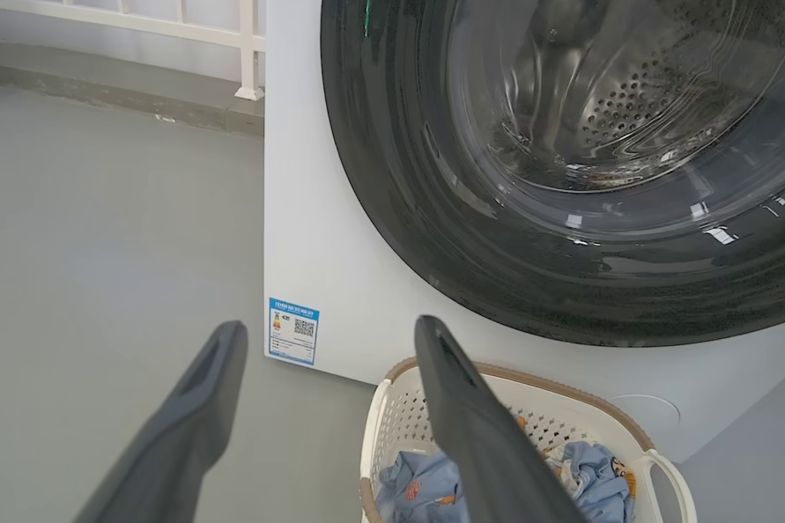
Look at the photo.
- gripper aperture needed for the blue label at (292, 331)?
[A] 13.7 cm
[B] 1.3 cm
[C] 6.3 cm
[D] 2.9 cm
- [C]
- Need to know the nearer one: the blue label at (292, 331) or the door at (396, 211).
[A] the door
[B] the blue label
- [A]
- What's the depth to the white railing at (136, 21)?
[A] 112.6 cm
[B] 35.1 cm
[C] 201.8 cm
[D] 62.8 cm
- [A]
